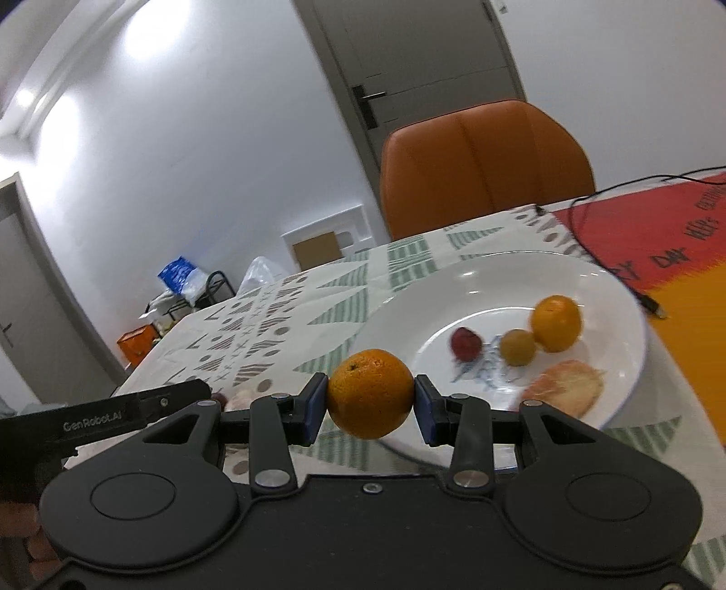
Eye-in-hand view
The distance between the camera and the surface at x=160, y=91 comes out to 1.35 m.
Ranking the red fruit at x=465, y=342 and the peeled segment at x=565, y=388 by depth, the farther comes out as the red fruit.
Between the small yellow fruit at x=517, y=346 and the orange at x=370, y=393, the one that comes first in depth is the orange.
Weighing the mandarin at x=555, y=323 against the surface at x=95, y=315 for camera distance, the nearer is the mandarin at x=555, y=323.
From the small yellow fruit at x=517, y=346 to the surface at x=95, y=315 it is 2.95 m.
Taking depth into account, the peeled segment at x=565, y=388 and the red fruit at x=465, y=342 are 0.08 m apart.
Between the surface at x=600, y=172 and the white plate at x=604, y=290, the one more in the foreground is the white plate at x=604, y=290.
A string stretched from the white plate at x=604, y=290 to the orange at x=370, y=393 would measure 0.19 m.
